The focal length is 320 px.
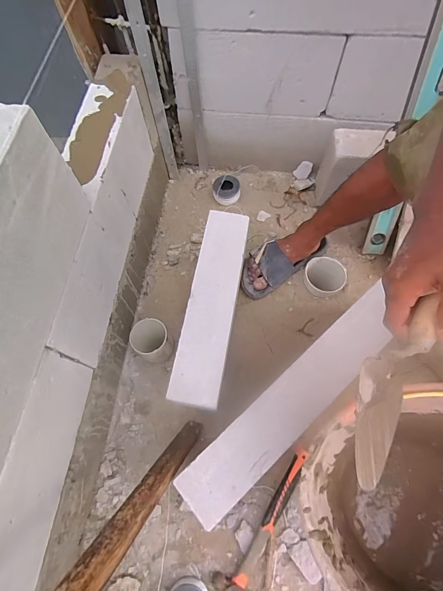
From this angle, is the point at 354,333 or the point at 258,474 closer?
the point at 258,474

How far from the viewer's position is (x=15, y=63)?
1.092m

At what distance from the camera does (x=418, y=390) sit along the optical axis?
454 millimetres

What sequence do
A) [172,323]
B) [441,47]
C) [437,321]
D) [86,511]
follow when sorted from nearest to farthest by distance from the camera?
[437,321], [441,47], [86,511], [172,323]

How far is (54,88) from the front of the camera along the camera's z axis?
1.008 m

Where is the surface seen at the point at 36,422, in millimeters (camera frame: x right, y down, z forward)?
(-286, 196, 499)

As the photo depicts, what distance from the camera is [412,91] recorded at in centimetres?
65.3

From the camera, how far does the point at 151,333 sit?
2.612 ft

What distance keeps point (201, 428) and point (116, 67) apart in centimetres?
88.5

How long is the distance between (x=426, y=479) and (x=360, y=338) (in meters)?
0.258

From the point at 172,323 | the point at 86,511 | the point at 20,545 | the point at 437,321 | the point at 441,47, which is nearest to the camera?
the point at 437,321

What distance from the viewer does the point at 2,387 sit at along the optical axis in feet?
1.371

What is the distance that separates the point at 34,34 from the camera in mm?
1049

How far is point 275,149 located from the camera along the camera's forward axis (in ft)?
3.355

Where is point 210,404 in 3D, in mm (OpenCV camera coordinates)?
(-22, 214, 632)

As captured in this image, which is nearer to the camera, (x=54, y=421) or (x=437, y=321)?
(x=437, y=321)

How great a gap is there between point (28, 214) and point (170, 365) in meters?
0.521

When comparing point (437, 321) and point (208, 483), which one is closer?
point (437, 321)

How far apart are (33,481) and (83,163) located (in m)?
0.589

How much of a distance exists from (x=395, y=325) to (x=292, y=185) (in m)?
0.809

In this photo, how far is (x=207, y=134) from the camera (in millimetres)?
993

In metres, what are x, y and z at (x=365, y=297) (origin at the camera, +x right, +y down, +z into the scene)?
(0.311, 0.003, 0.697)

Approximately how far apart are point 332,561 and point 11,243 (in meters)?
0.574
